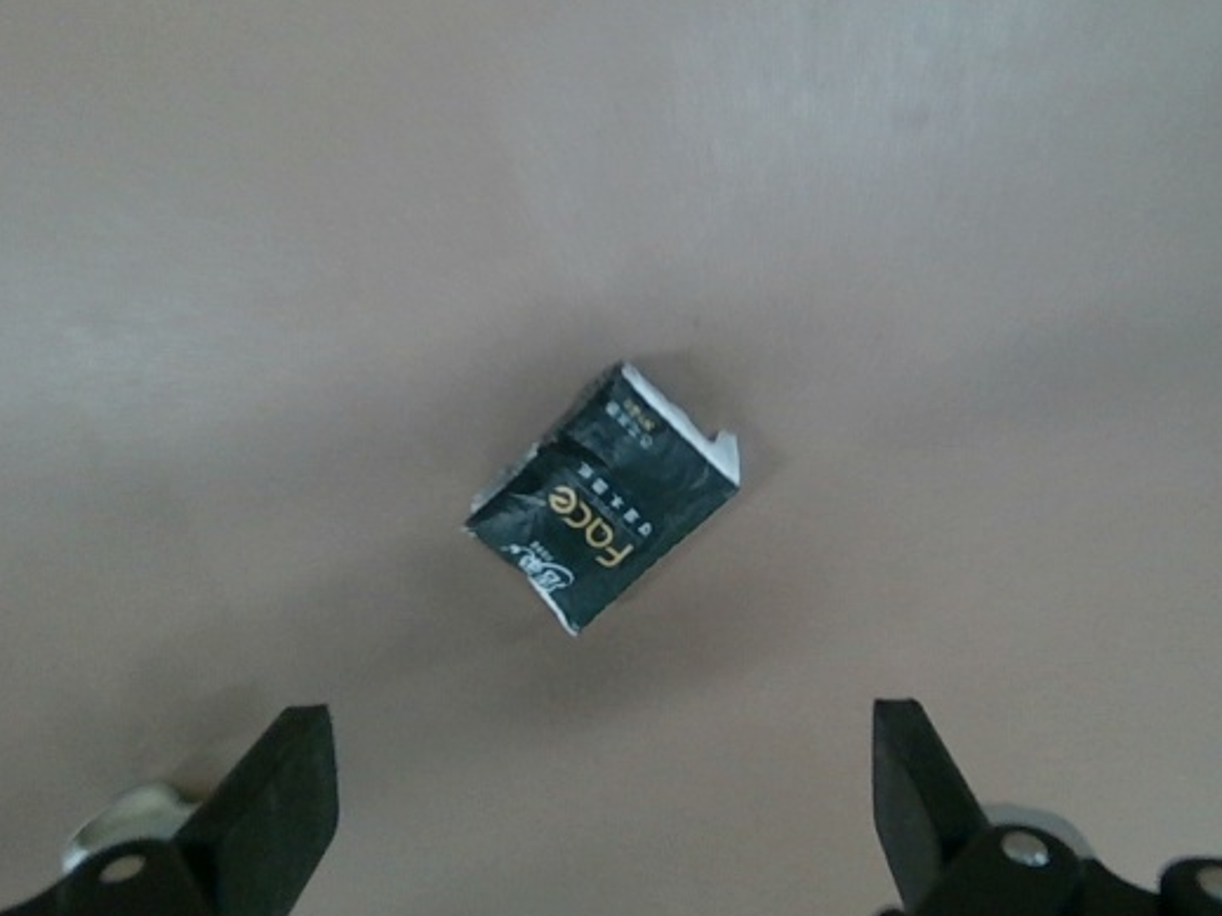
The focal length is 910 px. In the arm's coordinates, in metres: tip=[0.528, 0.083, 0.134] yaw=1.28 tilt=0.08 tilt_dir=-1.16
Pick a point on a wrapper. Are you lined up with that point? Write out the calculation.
Wrapper: pixel (601, 495)
Spot straight below the gripper: (649, 515)
Offset right in the picture ~ -0.014 m
Offset up in the picture ~ 0.006 m
Picture right, in the arm's axes = (cos(yaw), sin(yaw)) = (cos(1.28), sin(1.28)) = (0.287, 0.958)
Picture up, in the arm's axes = (-sin(yaw), cos(yaw)) = (-0.958, 0.287)
Move = offset right * picture right + offset up * picture up = -0.014 * (0.287, 0.958) + 0.006 * (-0.958, 0.287) = (-0.010, -0.012) m
New position = tip + move = (0.528, 0.083) + (-0.010, -0.012) = (0.518, 0.071) m
Distance to move = sqrt((-0.010)**2 + (-0.012)**2) = 0.016 m
Lined up (within 0.02 m)? 0.016 < 0.02, so yes
